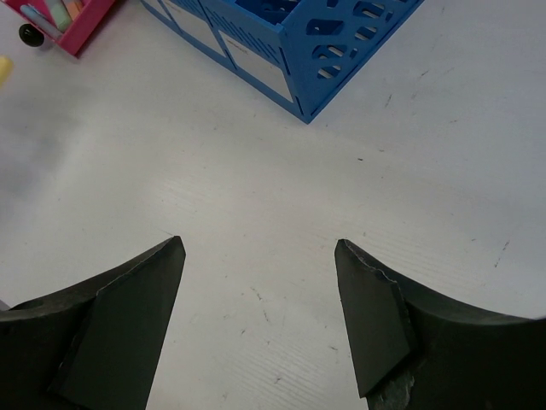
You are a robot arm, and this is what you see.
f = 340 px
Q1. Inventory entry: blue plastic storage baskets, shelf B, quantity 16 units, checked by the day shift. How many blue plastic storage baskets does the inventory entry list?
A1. The entry lists 16 units.

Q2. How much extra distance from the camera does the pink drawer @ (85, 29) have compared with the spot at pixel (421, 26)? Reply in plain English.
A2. The camera's distance to the pink drawer @ (85, 29) is greater than its distance to the spot at pixel (421, 26) by 4.6 inches.

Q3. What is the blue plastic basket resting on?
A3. On the scuffed white surface.

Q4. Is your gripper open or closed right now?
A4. My gripper is open.

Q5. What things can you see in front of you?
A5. I can see a blue plastic basket, part of a pink container with pastel-coloured items in it, a yellow object at the left edge, and my two dark gripper fingers over a white surface.

